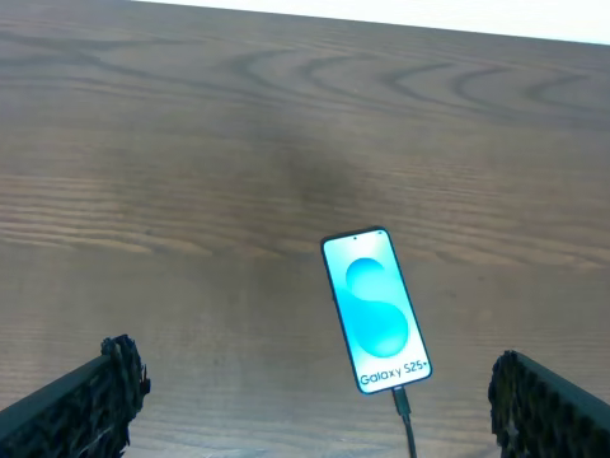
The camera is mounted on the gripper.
Q1. If you measured the phone @ (x=371, y=298) with a tape, what would you get along its longest side in mm?
A1. Approx. 160 mm.

Q2. The phone @ (x=371, y=298) less wide than 120 mm?
A2. Yep.

